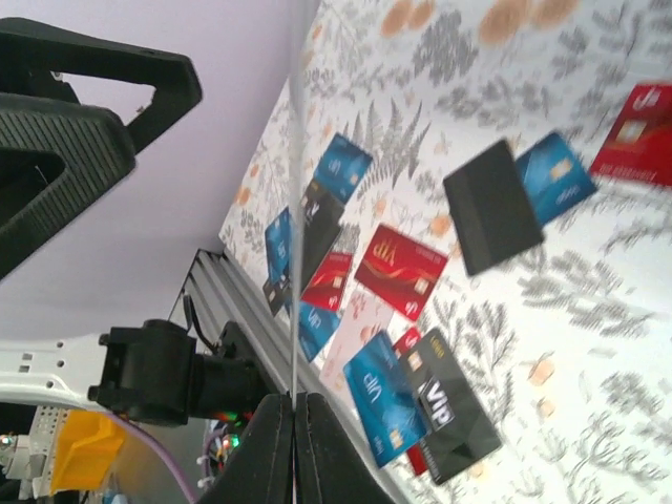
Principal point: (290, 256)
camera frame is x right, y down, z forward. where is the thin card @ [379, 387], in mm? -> (66, 98, 334)
